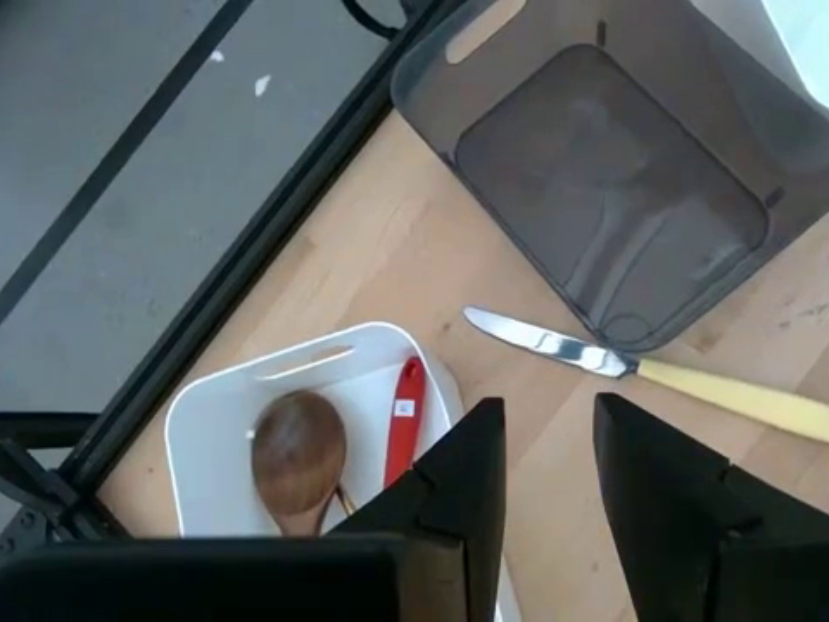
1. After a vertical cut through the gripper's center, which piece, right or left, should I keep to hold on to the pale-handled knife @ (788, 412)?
right
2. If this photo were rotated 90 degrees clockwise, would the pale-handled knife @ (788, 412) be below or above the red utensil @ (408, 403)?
below
